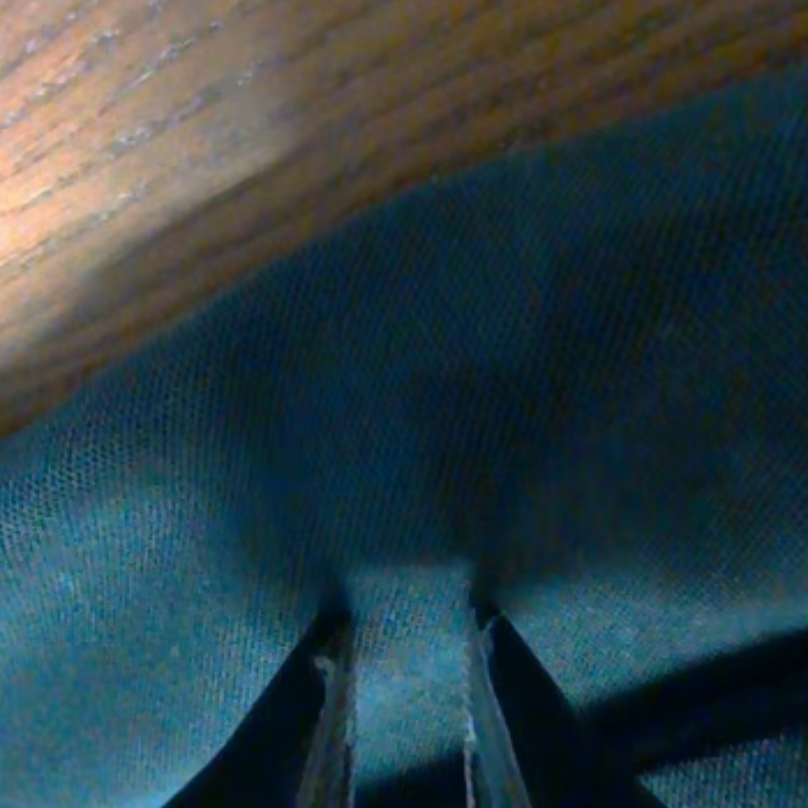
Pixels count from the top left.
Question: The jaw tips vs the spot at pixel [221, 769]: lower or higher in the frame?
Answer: higher

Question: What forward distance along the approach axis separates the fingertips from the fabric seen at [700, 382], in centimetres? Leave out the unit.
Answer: 1.0

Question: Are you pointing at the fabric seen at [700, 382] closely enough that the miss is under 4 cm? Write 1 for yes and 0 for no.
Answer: 0

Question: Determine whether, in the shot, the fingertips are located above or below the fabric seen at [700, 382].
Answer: below

